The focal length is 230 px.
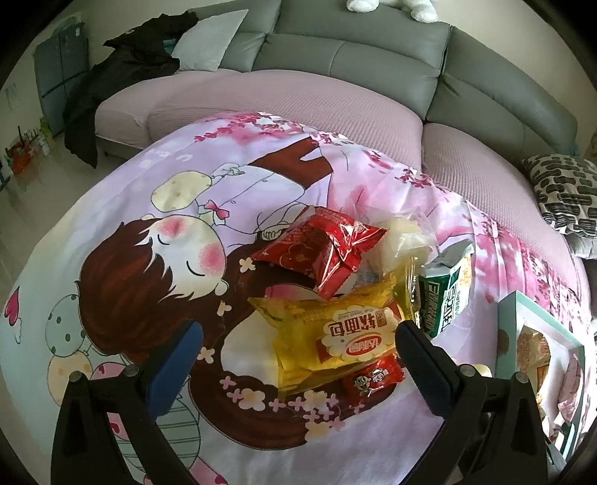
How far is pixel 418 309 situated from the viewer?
0.447 ft

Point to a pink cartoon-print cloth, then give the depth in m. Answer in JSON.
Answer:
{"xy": [179, 238], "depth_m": 0.179}

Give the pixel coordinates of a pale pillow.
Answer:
(209, 40)

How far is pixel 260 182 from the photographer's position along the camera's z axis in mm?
221

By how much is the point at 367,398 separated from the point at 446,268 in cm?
10.3

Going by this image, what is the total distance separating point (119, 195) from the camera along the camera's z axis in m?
0.198

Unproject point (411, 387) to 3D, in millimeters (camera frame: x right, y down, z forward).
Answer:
(84, 96, 134)

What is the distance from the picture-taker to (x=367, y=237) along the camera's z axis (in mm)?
152

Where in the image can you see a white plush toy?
(423, 11)

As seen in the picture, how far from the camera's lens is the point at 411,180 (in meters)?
0.284

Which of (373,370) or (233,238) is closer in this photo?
(373,370)

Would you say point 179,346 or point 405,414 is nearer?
point 179,346

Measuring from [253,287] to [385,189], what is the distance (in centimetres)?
19.1

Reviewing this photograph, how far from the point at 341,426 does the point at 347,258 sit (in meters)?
0.113

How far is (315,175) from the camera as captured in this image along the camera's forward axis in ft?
0.784

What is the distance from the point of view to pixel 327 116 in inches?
15.62

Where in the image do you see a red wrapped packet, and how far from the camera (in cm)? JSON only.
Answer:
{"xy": [328, 250], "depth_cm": 14.1}

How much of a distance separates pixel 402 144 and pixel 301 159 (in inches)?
11.07

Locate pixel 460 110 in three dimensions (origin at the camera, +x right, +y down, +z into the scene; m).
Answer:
(0.600, -0.536, 0.548)

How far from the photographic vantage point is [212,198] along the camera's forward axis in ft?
0.663

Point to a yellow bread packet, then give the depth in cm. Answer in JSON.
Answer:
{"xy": [335, 331], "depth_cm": 11.3}

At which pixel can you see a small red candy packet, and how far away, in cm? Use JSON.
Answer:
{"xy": [373, 378], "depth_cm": 12.6}

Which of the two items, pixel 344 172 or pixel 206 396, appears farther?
pixel 344 172
